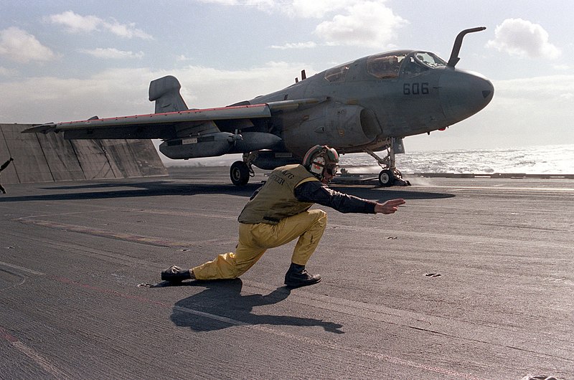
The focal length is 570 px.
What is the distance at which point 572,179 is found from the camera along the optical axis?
22234mm

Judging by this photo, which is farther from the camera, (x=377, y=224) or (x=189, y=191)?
(x=189, y=191)

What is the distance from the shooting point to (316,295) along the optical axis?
5.87 metres

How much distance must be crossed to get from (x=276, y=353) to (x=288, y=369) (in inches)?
13.2

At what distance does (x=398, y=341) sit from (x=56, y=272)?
15.9 feet

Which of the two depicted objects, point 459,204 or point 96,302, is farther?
point 459,204

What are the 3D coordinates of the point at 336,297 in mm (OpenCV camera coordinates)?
(502, 1079, 5770)

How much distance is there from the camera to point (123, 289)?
252 inches

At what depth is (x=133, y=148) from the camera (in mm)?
41438

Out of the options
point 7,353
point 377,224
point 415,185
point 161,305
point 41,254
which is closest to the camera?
point 7,353

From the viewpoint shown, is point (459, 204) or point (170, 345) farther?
point (459, 204)

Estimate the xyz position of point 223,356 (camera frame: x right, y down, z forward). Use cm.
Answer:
(-47, 122, 420)

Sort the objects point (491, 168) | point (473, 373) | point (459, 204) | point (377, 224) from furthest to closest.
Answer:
point (491, 168) > point (459, 204) > point (377, 224) > point (473, 373)

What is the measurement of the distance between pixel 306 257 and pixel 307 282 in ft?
0.88

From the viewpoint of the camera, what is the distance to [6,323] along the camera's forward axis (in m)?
5.21

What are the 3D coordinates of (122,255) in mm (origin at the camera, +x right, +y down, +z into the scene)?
(-2429, 968, 8461)

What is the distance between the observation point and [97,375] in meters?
3.94

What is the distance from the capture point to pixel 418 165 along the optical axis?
56.3 m

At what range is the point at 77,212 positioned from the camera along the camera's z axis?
49.2ft

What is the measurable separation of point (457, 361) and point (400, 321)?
968 millimetres

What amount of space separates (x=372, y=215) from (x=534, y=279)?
6.22m

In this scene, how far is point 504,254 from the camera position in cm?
764

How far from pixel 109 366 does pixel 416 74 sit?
1588 centimetres
